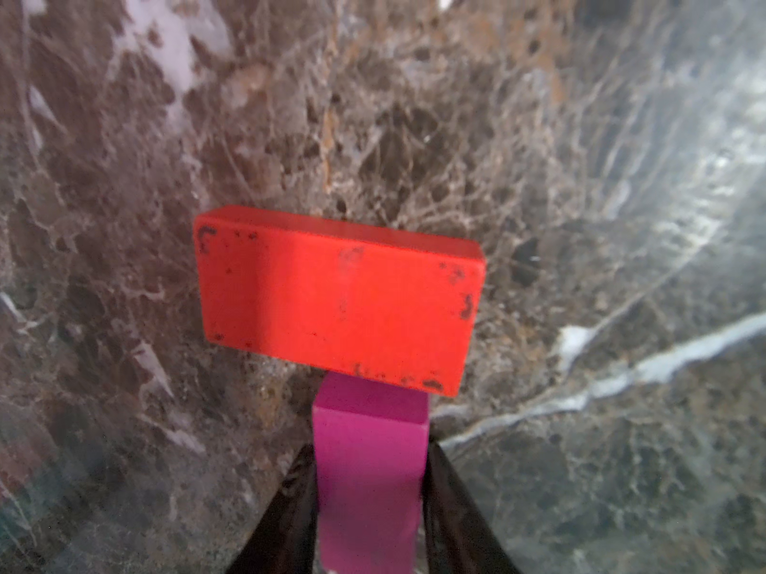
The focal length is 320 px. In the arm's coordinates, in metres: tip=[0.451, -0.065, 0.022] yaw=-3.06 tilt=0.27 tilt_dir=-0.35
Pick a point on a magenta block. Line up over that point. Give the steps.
Magenta block: pixel (372, 427)
Spot straight below the gripper: (370, 460)
Error right in the image: about 0.003 m
Error up in the image: about 0.021 m
Image right, in the arm's axes = (cos(yaw), sin(yaw)) = (cos(-3.06), sin(-3.06)) = (-0.997, -0.082)
Image up, in the arm's axes = (-sin(yaw), cos(yaw)) = (0.082, -0.997)
Move = error right * image right + error up * image up = 0.003 * (-0.997, -0.082) + 0.021 * (0.082, -0.997) = (-0.001, -0.021) m
New position = tip + move = (0.451, -0.065) + (-0.001, -0.021) = (0.450, -0.086) m
Distance to move = sqrt((-0.001)^2 + (-0.021)^2) = 0.021 m
Lined up already (within 0.02 m)? 0.021 >= 0.02, so no
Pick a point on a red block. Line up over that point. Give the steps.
Red block: pixel (338, 297)
Spot straight below the gripper: (370, 460)
Error right in the image: about -0.005 m
Error up in the image: about 0.054 m
Image right, in the arm's axes = (cos(yaw), sin(yaw)) = (cos(-3.06), sin(-3.06)) = (-0.997, -0.082)
Image up, in the arm's axes = (-sin(yaw), cos(yaw)) = (0.082, -0.997)
Move = error right * image right + error up * image up = -0.005 * (-0.997, -0.082) + 0.054 * (0.082, -0.997) = (0.009, -0.053) m
New position = tip + move = (0.451, -0.065) + (0.009, -0.053) = (0.460, -0.118) m
Distance to move = sqrt(0.009^2 + (-0.053)^2) = 0.054 m
Lined up already (within 0.02 m)? 0.054 >= 0.02, so no
